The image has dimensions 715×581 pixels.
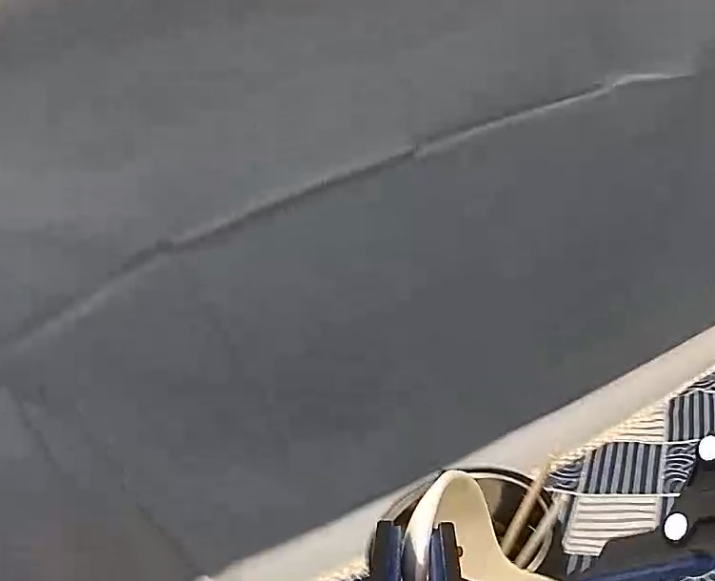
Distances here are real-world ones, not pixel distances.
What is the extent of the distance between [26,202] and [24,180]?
0.69 inches

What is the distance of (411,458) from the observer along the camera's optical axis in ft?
1.83

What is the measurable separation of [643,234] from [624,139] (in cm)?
10.3

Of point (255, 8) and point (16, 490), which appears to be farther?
point (16, 490)

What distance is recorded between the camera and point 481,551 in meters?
0.13

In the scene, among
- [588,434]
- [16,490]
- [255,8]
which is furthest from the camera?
[588,434]

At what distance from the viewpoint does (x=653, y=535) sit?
0.15 meters

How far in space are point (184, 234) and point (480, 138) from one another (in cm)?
25.7

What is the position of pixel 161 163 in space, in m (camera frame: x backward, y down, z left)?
(-0.432, -0.102, 0.152)

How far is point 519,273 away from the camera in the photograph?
1.744 ft

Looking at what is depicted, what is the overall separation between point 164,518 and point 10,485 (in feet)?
0.51

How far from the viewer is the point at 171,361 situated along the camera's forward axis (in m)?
0.47

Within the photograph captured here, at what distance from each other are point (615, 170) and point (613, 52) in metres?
0.12

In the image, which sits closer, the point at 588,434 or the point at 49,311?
the point at 49,311

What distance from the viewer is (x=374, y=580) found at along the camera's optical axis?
9.2 centimetres

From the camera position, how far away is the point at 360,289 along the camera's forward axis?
49.7 cm

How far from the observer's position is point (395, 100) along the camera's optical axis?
0.46 m

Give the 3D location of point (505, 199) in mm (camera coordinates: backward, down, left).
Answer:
(-508, -84, -129)

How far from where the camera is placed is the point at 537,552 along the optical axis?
10.21 inches

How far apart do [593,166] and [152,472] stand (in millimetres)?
499

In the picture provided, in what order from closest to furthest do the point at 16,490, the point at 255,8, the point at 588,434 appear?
the point at 255,8 → the point at 16,490 → the point at 588,434

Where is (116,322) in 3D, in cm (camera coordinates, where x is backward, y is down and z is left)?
(-45.2, 2.0, 19.7)

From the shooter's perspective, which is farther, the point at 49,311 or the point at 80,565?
the point at 80,565
